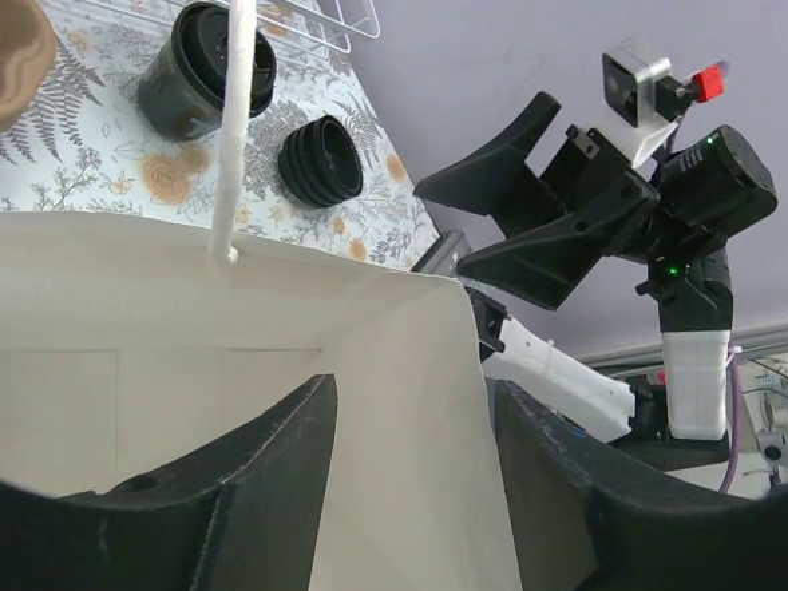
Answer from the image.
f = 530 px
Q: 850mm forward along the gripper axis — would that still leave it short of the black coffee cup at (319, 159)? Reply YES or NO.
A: NO.
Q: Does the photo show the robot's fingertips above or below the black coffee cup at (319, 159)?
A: Below.
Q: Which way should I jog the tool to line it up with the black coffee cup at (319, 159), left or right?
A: Left.
